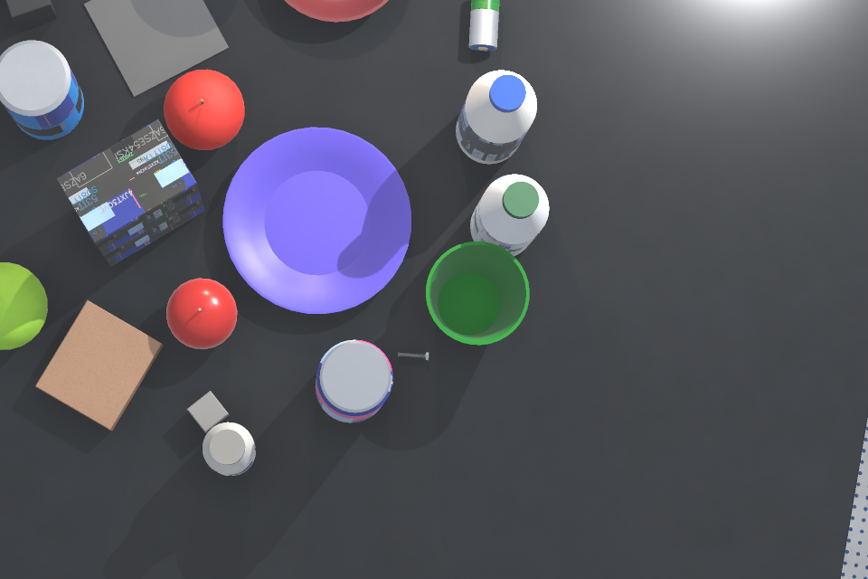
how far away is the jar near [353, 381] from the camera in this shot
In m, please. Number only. 1.77
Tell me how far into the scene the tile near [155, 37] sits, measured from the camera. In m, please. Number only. 1.94
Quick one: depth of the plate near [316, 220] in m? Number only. 1.93
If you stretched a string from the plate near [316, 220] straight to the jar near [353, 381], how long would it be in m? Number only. 0.21
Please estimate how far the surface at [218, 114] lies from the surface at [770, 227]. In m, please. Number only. 0.52
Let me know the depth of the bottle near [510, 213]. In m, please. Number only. 1.78
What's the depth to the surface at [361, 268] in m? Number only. 1.92
